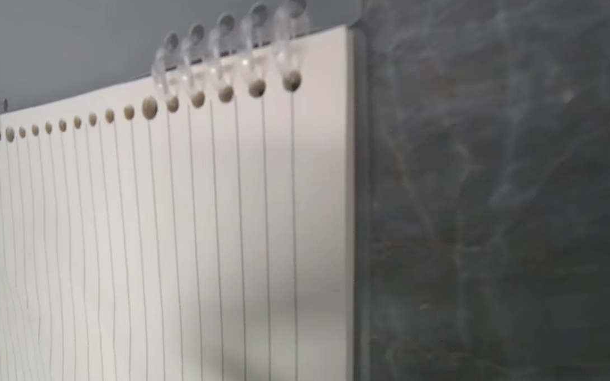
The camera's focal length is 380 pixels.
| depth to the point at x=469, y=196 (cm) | 8.8 |
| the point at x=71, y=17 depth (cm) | 13.6 |
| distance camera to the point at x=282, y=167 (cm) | 9.8 |
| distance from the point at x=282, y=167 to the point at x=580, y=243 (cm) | 6.1 |
